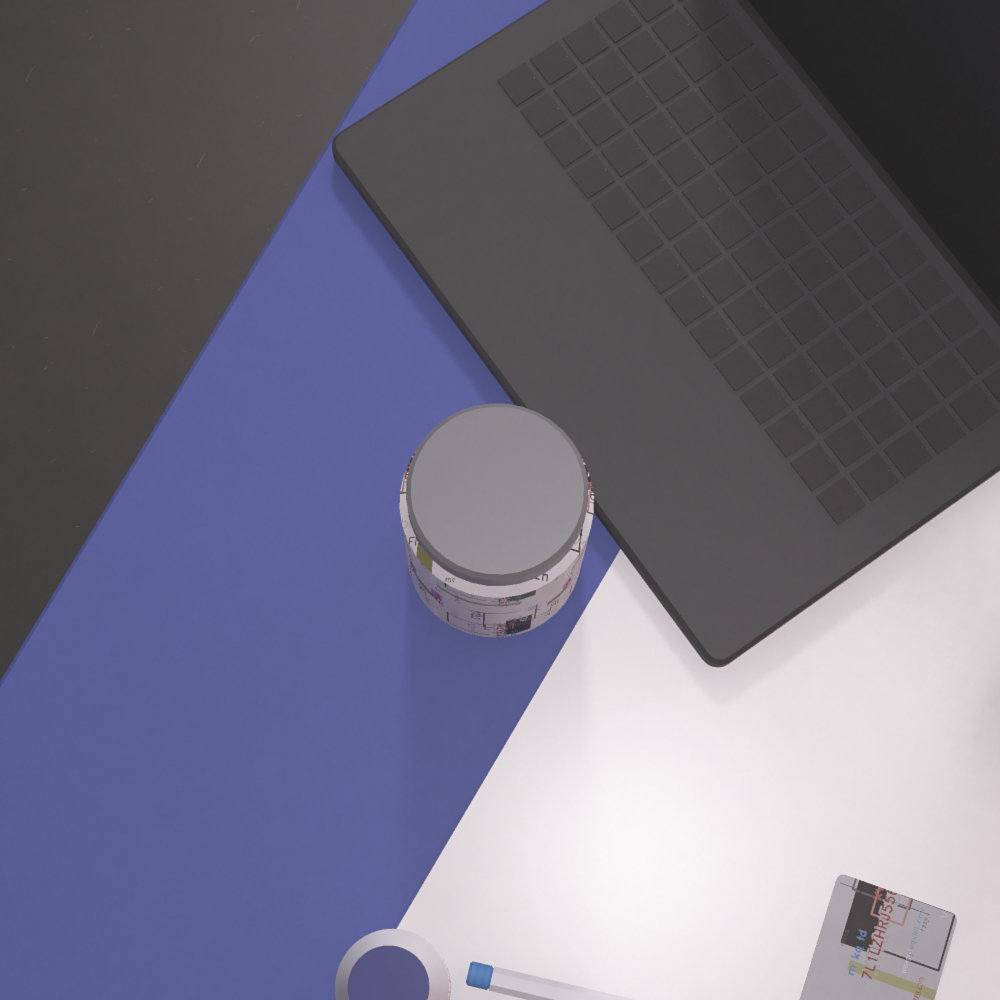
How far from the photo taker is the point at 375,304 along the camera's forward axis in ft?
2.938

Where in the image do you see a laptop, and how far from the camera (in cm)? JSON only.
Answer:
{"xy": [723, 271], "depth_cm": 88.6}

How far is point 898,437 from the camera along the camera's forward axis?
2.849 ft

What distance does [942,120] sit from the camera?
83.2 centimetres

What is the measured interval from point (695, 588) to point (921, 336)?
0.519 ft

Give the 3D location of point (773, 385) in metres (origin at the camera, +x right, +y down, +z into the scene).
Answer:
(0.124, -0.052, 0.873)

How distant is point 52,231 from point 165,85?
17.8cm

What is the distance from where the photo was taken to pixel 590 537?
0.869 metres

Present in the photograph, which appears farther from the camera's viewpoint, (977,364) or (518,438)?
(977,364)

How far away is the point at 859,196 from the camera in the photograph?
89.6cm

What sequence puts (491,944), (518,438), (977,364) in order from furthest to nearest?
(977,364) → (491,944) → (518,438)

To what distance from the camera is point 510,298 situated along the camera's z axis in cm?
88.2

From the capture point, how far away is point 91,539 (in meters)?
0.866

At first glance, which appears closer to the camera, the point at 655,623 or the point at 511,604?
the point at 511,604

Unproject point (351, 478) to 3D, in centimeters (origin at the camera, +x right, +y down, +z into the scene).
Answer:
(-6.7, -1.0, 87.5)

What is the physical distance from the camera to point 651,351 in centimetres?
87.7

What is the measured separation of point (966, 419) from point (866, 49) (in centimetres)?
17.1

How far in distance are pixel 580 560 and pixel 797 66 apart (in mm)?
275
